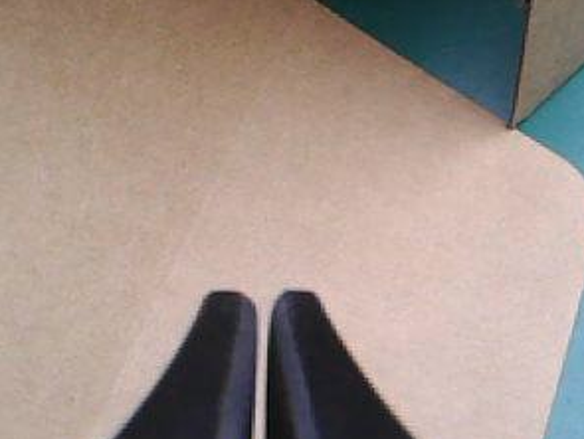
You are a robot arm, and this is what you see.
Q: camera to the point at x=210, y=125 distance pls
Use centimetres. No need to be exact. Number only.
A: 27
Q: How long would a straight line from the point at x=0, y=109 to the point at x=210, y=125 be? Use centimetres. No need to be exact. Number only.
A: 6
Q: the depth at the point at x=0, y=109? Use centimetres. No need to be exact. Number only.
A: 28
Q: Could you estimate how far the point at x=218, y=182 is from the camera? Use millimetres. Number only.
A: 266
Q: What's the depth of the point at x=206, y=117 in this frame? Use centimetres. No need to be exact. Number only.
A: 27
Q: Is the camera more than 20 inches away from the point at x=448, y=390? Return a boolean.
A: False
